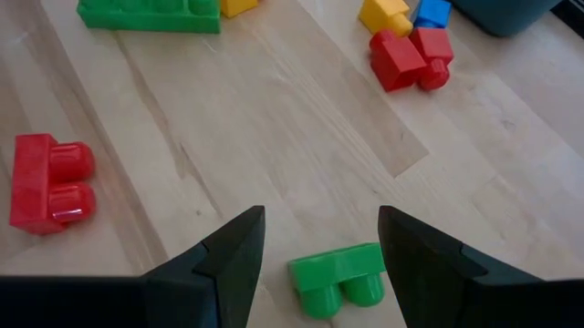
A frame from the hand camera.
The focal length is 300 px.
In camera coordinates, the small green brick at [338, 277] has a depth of 19.1 cm.
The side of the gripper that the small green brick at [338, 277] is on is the right.
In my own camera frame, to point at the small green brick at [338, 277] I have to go down.
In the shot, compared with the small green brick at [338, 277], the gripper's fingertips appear higher.
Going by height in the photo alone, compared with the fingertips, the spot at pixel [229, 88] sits higher.
